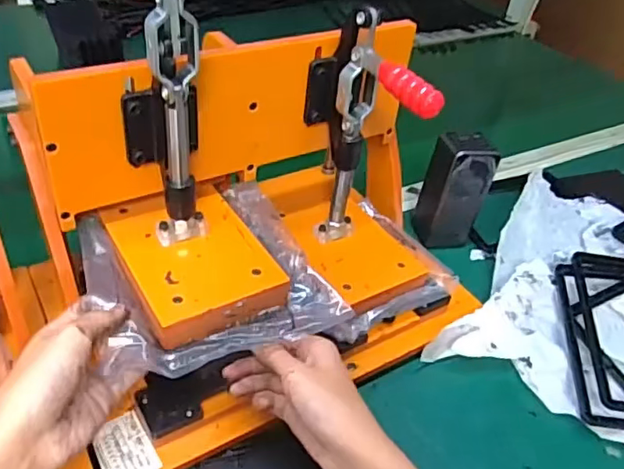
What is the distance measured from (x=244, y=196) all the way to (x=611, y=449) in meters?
0.381

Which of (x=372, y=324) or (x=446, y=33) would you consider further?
(x=446, y=33)

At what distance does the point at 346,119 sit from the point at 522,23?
1.014m

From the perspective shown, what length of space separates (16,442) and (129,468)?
0.139 m

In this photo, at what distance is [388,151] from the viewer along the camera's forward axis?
1.941 ft

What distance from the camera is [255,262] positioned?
437mm

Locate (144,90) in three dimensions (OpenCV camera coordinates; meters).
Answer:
(-0.119, -0.103, 0.399)

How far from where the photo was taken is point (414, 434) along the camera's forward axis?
0.484 metres

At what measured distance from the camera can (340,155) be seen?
0.508m

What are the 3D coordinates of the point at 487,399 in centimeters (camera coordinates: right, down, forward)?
(15.6, 14.6, 51.4)

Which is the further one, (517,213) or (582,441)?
(517,213)

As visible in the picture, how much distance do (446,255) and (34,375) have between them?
0.490m

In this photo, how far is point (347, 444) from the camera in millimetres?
369

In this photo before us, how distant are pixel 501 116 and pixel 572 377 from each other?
1023 mm

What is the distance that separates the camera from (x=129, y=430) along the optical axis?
43.2 cm

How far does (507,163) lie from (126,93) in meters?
0.617

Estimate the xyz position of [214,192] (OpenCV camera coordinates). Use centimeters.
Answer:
(-8.7, -3.7, 50.3)

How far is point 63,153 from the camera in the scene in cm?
39.3

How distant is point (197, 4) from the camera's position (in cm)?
115.9

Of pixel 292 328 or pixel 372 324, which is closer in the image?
pixel 292 328

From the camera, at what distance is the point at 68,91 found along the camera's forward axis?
1.220 feet

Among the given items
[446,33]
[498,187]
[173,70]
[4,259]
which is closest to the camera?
[173,70]

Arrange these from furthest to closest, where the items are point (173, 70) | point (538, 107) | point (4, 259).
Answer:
1. point (538, 107)
2. point (4, 259)
3. point (173, 70)
